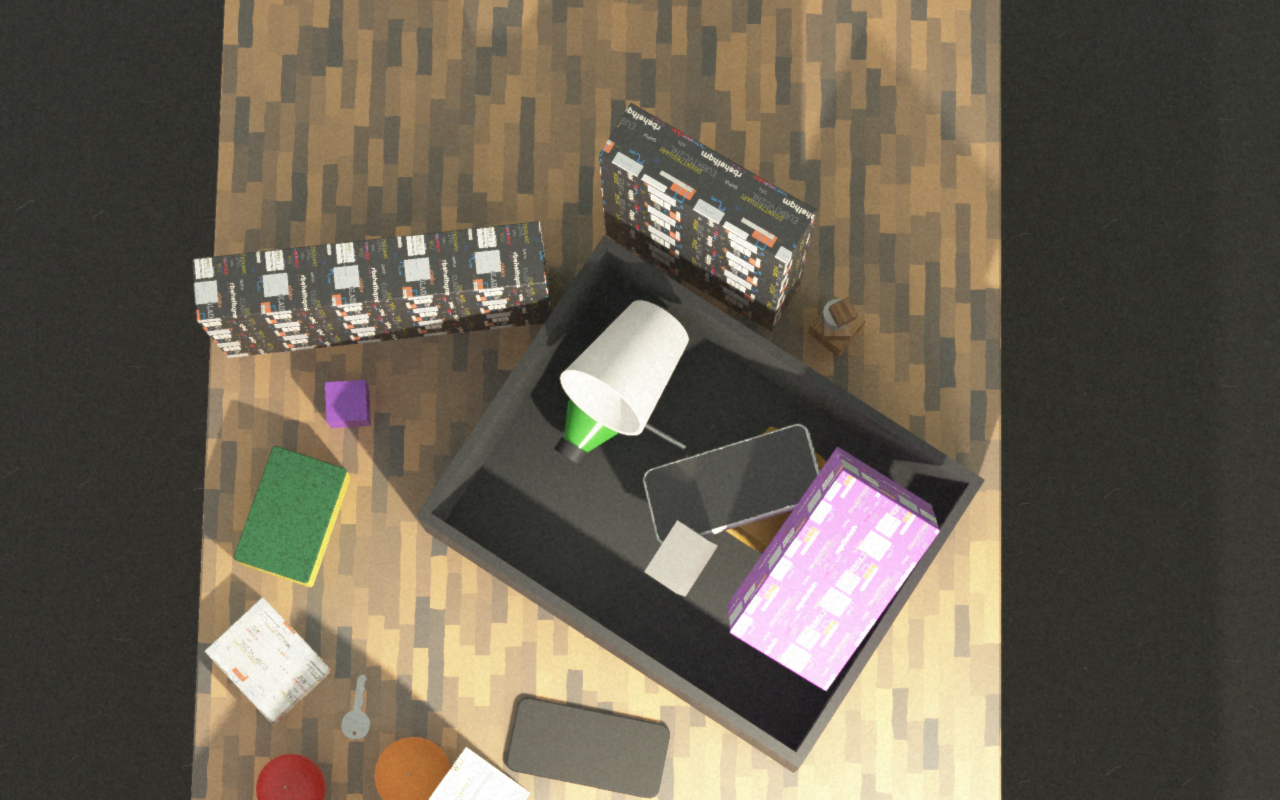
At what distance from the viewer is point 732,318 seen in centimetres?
266.6

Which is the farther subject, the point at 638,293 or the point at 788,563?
the point at 638,293

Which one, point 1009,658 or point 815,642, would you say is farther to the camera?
point 1009,658

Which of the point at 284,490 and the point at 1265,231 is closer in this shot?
the point at 284,490

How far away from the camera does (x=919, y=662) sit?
273.7 centimetres

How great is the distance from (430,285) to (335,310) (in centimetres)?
8.9

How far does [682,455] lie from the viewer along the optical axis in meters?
2.77

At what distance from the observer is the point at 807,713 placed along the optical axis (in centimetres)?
272.8

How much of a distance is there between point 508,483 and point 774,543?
0.28m

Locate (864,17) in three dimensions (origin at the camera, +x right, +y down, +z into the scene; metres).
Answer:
(0.211, -0.359, 2.832)

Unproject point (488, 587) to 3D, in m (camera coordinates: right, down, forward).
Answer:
(-0.138, 0.171, 2.750)

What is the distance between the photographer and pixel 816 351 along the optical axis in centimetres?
278.3

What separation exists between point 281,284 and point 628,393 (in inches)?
12.36

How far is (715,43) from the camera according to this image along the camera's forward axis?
9.283 ft

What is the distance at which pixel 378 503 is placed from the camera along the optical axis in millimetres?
2763

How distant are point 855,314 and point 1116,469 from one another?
3.449 ft

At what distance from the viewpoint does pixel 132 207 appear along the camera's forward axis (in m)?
3.71
